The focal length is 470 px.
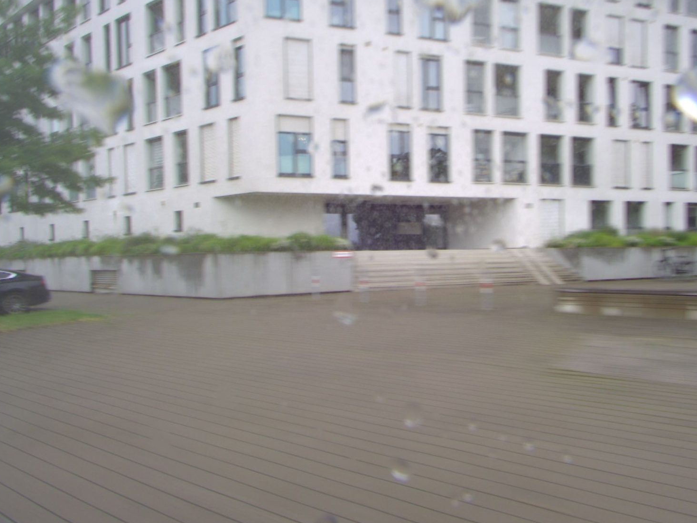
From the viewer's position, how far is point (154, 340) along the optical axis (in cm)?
887

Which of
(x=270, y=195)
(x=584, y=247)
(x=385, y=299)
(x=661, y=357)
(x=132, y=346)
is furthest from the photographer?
(x=270, y=195)

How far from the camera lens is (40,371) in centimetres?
686

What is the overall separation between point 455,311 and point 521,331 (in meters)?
2.95

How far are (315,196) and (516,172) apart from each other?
9.45 m

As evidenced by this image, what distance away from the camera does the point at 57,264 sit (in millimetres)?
21140

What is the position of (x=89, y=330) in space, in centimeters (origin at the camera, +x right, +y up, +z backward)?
(-532, -137, -1013)

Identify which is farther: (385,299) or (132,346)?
(385,299)

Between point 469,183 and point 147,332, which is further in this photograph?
point 469,183

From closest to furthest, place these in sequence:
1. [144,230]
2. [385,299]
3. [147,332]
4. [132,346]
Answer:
1. [132,346]
2. [147,332]
3. [385,299]
4. [144,230]

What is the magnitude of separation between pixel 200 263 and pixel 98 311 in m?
3.17

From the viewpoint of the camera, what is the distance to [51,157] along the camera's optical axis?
33.3 ft

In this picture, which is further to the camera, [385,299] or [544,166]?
[544,166]

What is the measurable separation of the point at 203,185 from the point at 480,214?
12819 millimetres

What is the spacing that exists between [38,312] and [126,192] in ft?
37.8

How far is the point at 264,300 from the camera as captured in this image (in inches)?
580

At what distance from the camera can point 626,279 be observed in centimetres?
1831

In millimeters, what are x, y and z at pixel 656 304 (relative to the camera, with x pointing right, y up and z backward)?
(6014, -817, -8604)

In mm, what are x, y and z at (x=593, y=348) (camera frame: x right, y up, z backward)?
(3612, -1226, -6585)

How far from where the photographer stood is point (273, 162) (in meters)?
18.3

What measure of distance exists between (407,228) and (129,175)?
13838mm

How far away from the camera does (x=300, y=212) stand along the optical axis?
20.5 metres

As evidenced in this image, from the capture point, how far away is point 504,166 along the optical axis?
888 inches
